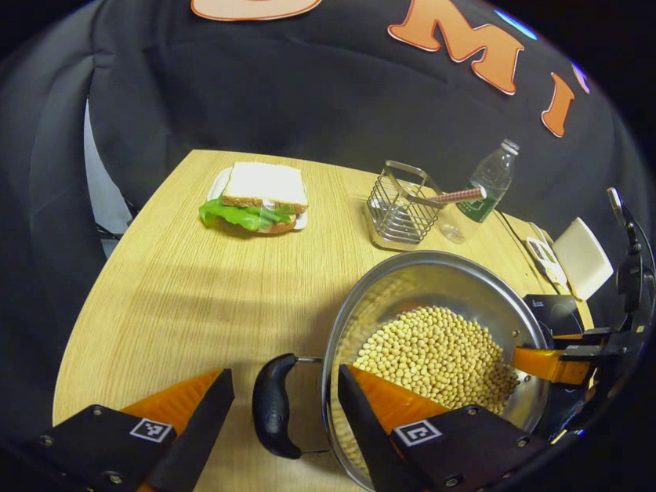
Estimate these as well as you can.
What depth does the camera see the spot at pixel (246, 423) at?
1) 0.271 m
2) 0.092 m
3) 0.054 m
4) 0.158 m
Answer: 4) 0.158 m
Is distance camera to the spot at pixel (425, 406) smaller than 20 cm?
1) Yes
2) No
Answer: 1) Yes
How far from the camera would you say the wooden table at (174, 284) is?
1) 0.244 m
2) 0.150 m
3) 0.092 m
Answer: 1) 0.244 m
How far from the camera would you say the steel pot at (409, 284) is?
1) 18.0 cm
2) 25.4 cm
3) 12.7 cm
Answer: 2) 25.4 cm
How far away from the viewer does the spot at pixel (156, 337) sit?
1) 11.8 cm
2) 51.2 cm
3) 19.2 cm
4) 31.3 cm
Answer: 3) 19.2 cm
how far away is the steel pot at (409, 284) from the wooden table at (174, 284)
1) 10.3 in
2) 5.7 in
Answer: 1) 10.3 in
